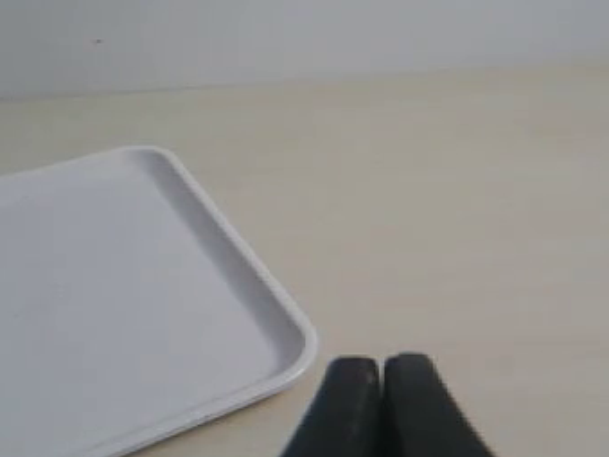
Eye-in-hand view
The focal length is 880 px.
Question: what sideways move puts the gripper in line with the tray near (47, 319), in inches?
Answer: 6.3 left

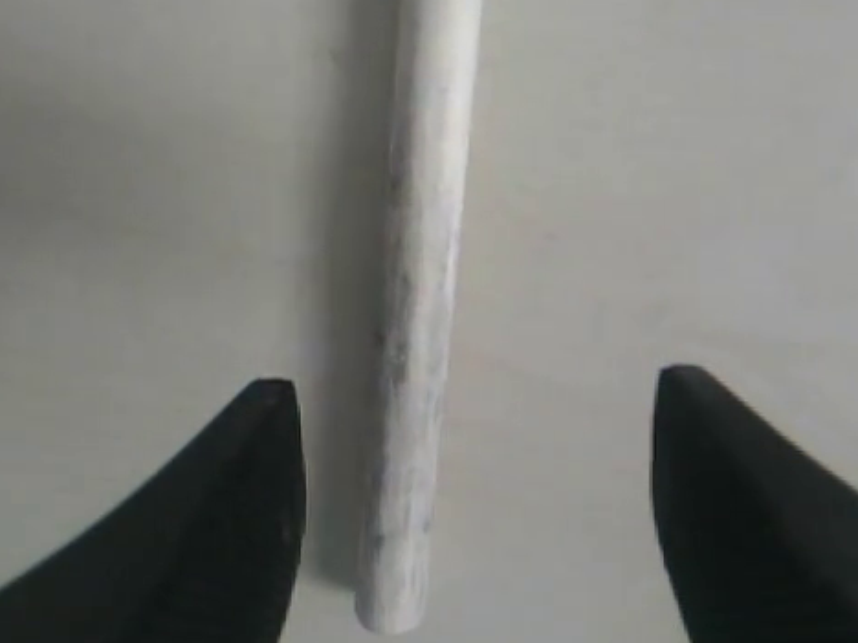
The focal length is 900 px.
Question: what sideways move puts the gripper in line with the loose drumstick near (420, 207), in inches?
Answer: 0.3 left

